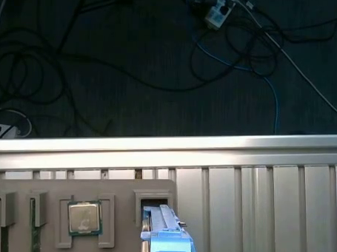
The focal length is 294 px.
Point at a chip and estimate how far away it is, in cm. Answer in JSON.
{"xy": [84, 219], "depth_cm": 32.2}
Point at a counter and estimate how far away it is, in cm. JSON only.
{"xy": [283, 227], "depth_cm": 35.2}
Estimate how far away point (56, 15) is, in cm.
118.7
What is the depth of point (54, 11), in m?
1.187
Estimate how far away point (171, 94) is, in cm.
120.5
